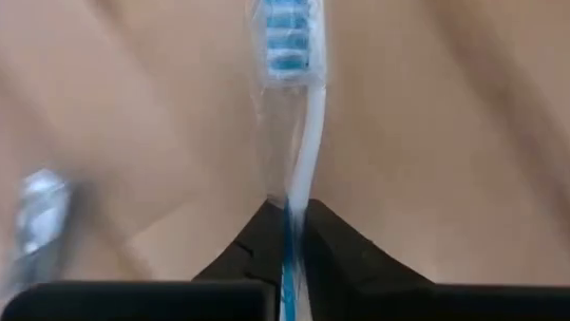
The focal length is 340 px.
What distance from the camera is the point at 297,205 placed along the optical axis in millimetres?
108

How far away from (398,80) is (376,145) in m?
0.02

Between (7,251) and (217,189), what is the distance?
10.1 cm

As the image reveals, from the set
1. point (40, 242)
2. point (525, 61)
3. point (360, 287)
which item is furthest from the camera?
point (40, 242)

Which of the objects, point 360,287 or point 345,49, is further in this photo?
point 345,49

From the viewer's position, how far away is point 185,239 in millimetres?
130

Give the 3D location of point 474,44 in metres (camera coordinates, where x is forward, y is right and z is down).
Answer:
(0.104, 0.056, -0.034)

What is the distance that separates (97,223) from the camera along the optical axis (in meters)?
0.13

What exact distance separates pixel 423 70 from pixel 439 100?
0.01m

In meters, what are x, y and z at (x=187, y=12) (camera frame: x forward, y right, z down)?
(0.110, -0.032, -0.049)

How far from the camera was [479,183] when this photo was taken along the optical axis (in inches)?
4.45

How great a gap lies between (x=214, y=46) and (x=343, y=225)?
0.07m

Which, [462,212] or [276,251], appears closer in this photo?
[276,251]

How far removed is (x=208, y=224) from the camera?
127 mm

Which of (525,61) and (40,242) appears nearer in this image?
(525,61)

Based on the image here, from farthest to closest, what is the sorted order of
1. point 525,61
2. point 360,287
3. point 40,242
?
point 40,242 → point 525,61 → point 360,287

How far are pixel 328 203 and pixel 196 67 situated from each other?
65 millimetres

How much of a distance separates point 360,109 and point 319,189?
0.03 m

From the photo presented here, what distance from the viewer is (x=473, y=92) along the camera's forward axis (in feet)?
0.35

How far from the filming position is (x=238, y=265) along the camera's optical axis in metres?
0.06

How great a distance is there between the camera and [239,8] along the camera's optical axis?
10.8 centimetres

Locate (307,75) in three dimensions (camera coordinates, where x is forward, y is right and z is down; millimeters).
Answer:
(107, 7, -26)

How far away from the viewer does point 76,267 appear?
139 mm
